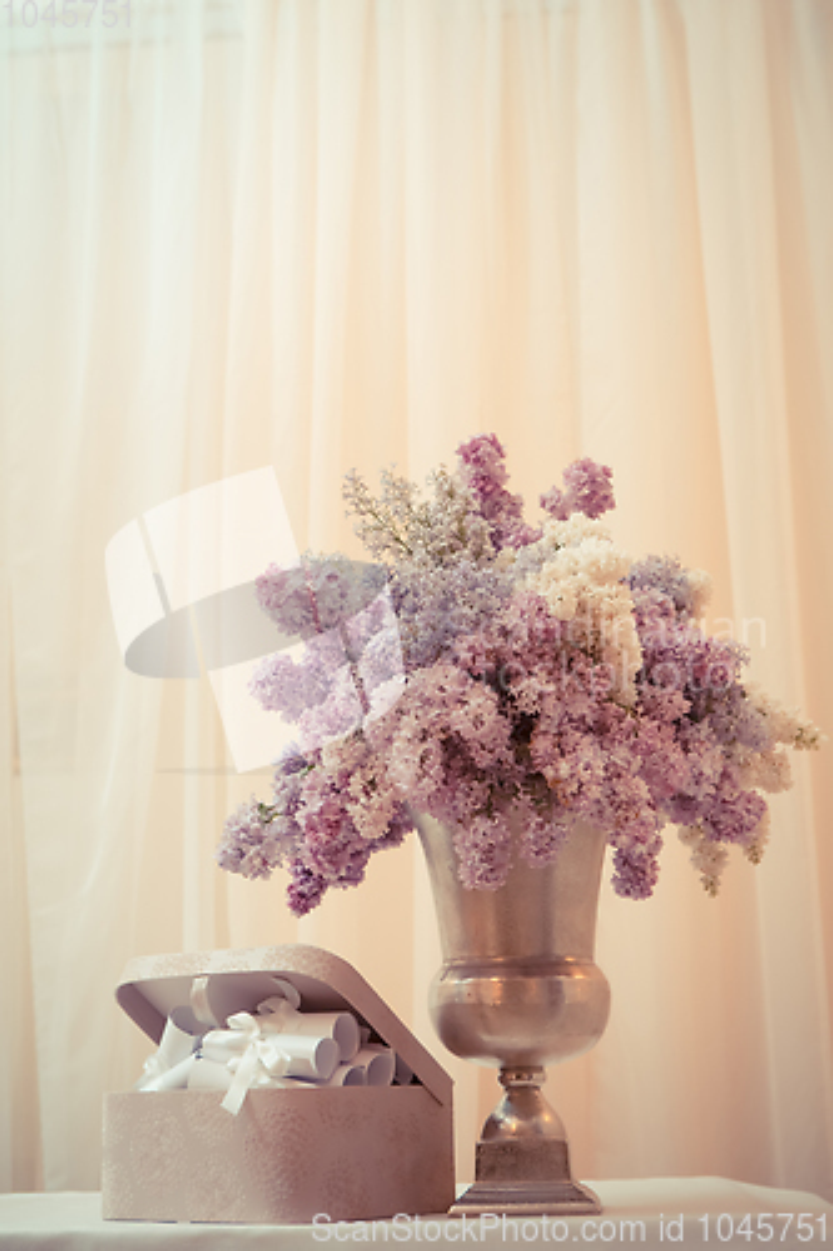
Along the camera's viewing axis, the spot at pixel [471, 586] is 158 cm out.
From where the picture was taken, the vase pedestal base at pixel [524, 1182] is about 157 cm away.
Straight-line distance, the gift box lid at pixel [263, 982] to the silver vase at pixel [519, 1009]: 24 cm.
